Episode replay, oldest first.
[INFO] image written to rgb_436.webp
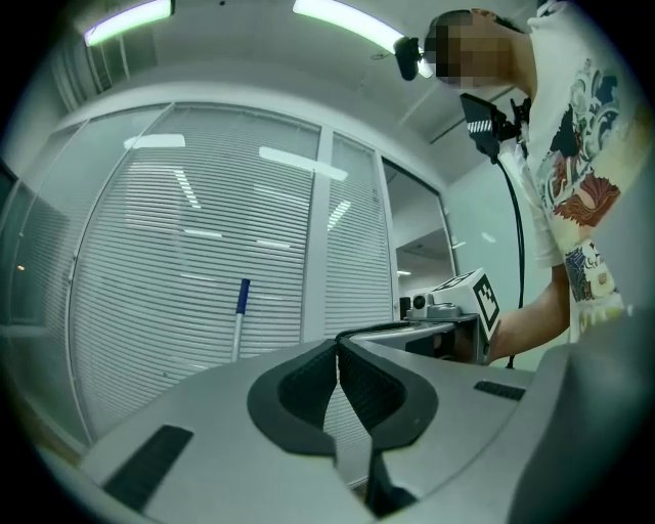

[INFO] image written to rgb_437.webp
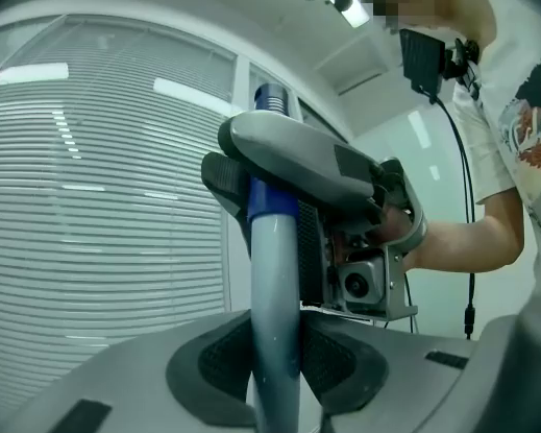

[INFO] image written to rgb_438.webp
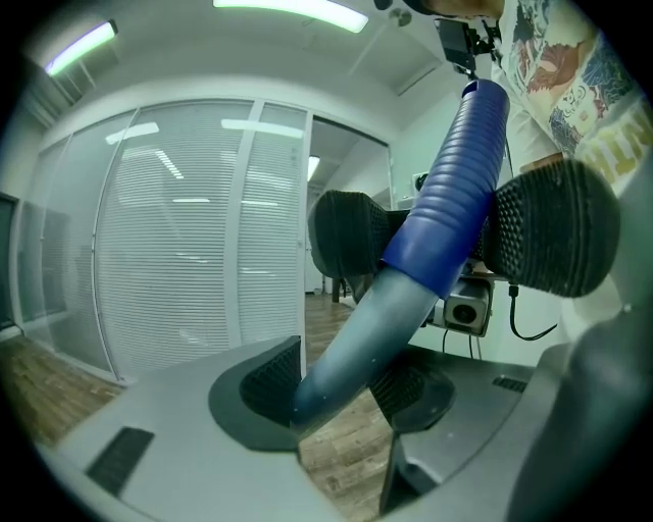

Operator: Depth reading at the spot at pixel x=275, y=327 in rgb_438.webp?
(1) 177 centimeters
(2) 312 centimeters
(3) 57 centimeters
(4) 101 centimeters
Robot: (4)
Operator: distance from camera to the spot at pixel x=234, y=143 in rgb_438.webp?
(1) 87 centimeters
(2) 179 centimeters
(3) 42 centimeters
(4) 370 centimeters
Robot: (1)
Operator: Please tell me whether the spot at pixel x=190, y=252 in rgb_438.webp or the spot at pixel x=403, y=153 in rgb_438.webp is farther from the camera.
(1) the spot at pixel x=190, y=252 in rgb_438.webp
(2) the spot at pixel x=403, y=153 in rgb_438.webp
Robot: (2)
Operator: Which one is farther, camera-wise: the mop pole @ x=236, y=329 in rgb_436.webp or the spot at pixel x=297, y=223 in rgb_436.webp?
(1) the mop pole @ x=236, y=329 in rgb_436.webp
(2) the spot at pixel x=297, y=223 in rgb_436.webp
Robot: (2)
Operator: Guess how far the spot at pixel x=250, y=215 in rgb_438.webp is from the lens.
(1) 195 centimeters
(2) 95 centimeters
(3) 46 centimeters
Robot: (2)
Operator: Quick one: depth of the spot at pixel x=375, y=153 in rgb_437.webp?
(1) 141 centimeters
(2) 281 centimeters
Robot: (1)
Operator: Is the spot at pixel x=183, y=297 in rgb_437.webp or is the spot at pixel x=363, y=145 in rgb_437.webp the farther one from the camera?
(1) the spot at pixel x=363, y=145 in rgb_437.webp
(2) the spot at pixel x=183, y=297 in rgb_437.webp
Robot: (1)
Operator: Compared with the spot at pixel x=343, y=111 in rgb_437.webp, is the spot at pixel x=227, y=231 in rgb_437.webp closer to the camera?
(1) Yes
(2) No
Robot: (1)
